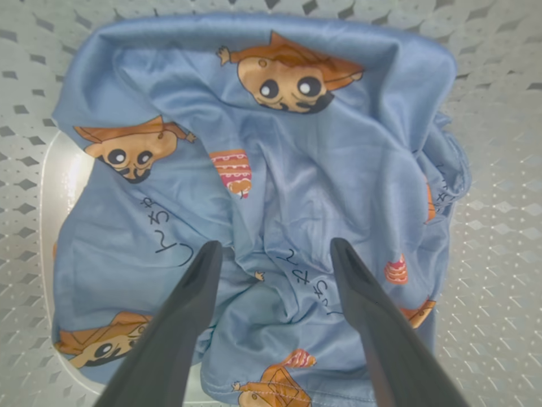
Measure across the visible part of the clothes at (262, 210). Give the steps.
Real size ≈ 20.7 cm
Endpoints: (75, 203), (451, 218)
Size in pixels = √((451 - 75)² + (218 - 203)²) = 376 px
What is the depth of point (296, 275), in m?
0.134
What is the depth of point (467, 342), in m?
0.174
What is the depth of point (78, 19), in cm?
9.5
